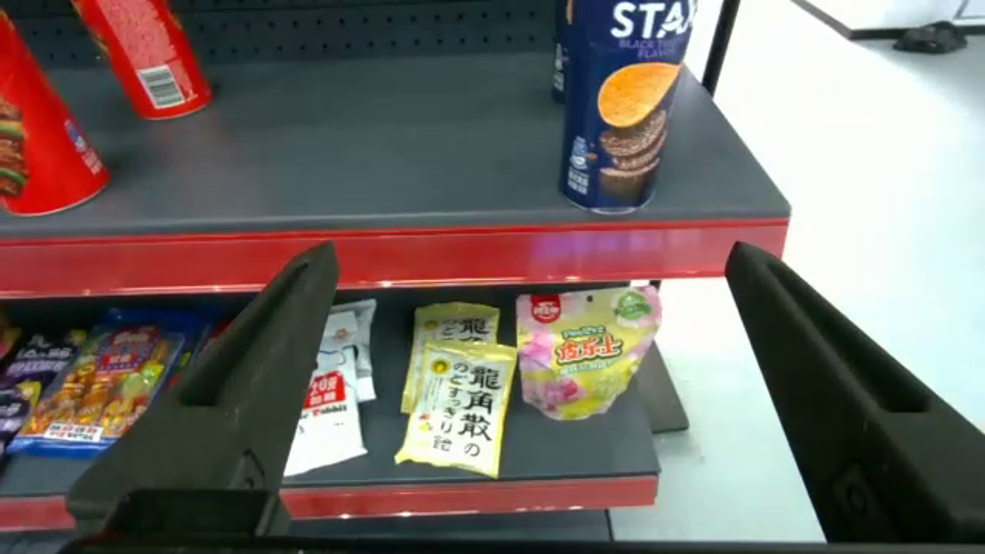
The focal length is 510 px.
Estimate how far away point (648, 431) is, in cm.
69.5
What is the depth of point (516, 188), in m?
0.350
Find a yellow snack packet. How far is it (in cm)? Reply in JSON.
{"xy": [453, 439], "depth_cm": 65.4}
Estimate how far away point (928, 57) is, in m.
2.777
